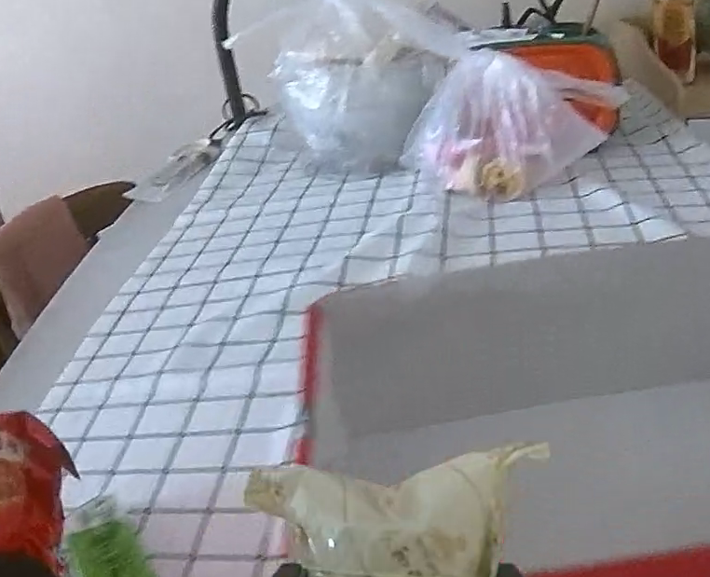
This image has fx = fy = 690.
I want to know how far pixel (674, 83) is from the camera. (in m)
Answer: Close to 0.839m.
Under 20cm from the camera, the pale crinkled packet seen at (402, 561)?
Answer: Yes.
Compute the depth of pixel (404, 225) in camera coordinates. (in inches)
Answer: Approximately 27.9in.
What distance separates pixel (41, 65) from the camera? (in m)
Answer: Pixel (41, 65) sits about 1.215m away.
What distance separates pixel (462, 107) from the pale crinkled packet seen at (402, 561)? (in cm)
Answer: Best guess: 66.7cm.
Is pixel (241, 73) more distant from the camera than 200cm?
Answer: No.
